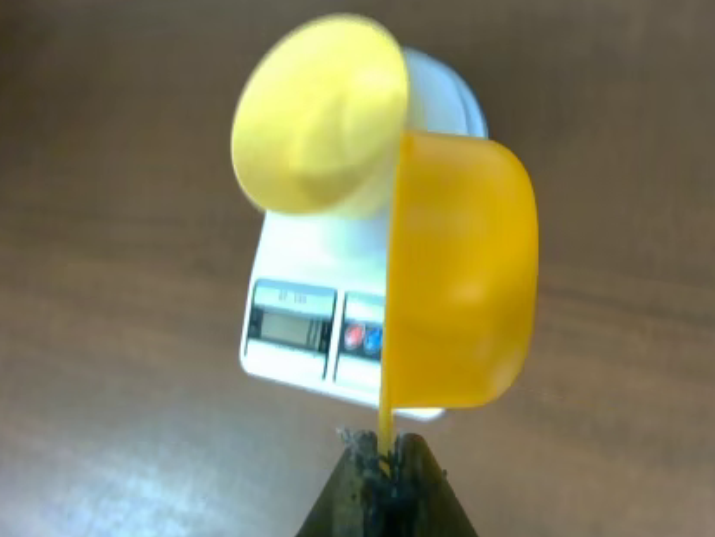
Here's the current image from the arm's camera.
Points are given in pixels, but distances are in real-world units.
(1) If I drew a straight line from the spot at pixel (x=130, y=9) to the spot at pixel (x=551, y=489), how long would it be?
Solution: approx. 23.4 in
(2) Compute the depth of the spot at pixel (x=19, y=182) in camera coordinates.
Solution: approx. 24.4 in
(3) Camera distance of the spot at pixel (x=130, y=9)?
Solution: approx. 23.3 in
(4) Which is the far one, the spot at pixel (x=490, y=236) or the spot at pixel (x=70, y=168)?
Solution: the spot at pixel (x=70, y=168)
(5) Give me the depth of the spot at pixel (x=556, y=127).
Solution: approx. 13.0 in
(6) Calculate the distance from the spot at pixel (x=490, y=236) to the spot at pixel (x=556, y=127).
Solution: approx. 10.3 in
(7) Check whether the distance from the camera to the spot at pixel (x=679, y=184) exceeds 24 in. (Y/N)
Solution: N
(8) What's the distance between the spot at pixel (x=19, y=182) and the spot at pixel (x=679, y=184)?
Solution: approx. 24.8 in
